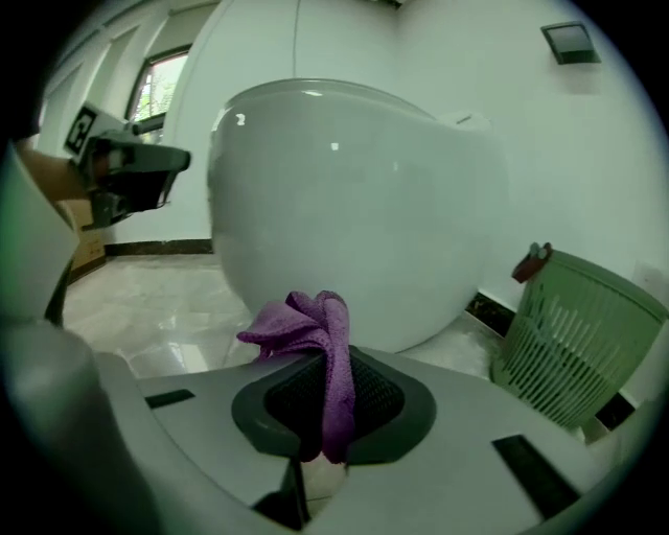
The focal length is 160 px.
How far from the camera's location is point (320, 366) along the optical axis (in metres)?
0.090

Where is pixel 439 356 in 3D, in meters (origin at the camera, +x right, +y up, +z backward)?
(0.253, -0.220, -0.319)

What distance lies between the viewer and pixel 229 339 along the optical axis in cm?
30.4

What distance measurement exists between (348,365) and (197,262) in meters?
0.919

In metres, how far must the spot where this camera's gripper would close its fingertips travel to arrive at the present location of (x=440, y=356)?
0.379

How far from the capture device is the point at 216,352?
262 mm

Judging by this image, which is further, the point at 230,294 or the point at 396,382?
the point at 230,294

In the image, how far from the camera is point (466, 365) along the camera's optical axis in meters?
0.286

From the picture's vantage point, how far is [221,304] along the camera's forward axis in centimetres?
40.7

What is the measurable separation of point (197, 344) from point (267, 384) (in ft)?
1.197

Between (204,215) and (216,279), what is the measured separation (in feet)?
1.641

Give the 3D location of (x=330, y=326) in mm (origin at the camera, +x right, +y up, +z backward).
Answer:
(-4, -41, -105)

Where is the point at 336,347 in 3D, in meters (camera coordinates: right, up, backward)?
(0.000, -0.052, -0.096)

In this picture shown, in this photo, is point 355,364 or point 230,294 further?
point 230,294

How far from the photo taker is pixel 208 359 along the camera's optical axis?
24.0 cm

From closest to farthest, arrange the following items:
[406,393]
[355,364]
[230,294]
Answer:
1. [406,393]
2. [355,364]
3. [230,294]

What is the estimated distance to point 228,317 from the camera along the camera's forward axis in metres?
0.367

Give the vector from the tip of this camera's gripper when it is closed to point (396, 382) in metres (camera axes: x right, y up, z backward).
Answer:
(0.034, 0.001, 0.047)

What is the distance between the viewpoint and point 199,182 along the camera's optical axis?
0.670 m

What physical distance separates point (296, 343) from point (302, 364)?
0.019m

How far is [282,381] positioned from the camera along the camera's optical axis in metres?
0.062

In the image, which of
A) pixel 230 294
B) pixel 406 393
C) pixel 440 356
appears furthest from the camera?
pixel 230 294

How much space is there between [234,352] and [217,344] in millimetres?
50

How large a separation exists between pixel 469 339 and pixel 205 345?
70.4 centimetres

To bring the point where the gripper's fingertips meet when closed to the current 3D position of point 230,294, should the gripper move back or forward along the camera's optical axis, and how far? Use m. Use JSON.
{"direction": "forward", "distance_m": 0.360}
